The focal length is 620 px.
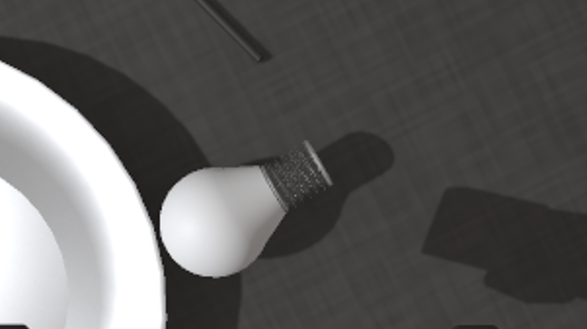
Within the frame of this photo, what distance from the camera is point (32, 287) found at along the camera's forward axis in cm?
20.7

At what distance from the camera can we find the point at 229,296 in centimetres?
21.2

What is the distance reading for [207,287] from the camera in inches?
8.33

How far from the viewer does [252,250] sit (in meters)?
0.185

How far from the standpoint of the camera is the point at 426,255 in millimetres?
212

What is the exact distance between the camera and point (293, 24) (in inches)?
8.28

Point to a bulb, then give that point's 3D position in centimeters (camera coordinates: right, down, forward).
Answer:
(234, 211), at (-1.7, 1.4, 18.0)
